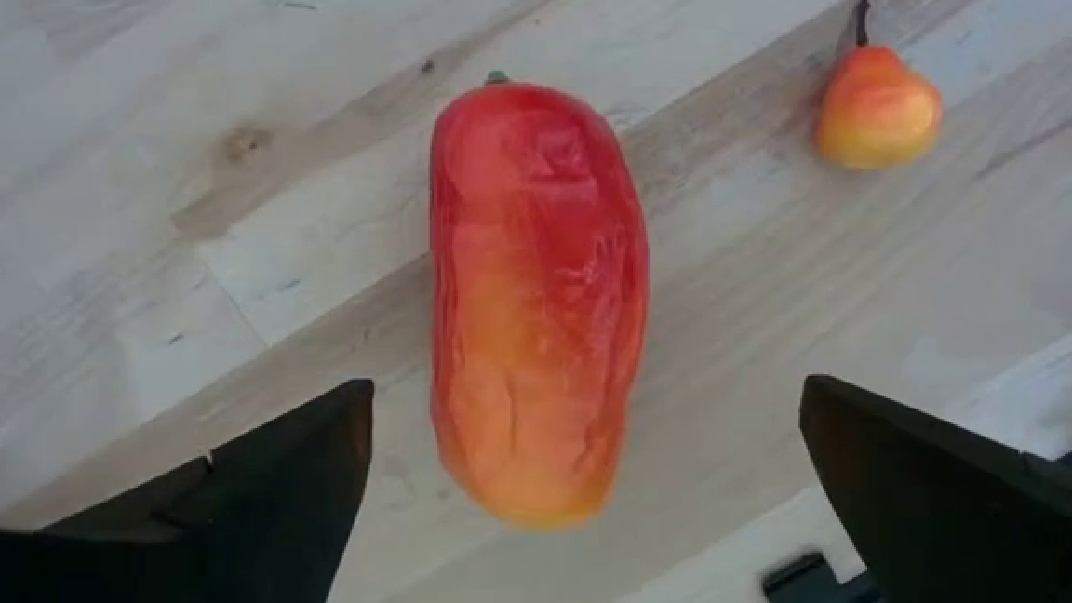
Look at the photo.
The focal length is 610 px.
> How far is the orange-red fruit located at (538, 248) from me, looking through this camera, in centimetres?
13.7 centimetres
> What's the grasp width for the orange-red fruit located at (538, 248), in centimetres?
5.2 centimetres
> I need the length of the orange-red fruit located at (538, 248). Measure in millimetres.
110 millimetres
